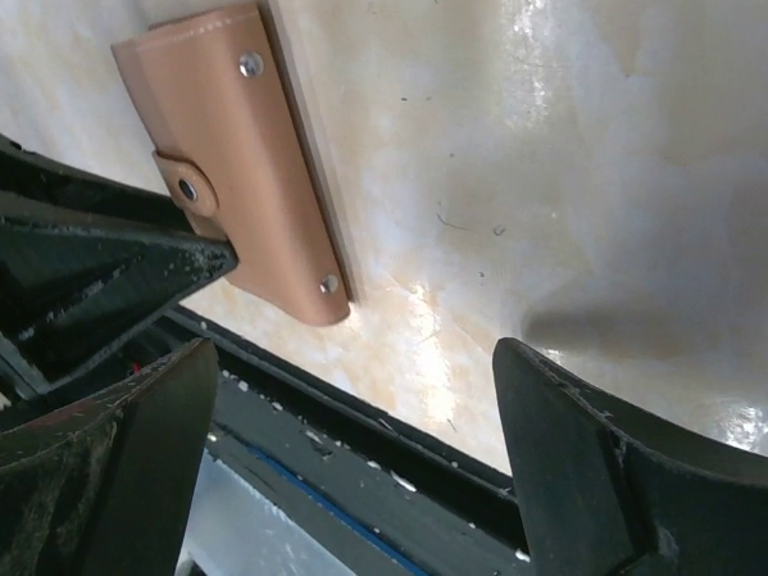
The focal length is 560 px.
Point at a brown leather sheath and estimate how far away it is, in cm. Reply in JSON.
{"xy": [198, 66], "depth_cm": 16.0}
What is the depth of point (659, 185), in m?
0.105
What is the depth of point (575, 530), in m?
0.093
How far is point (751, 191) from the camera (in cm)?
9.5
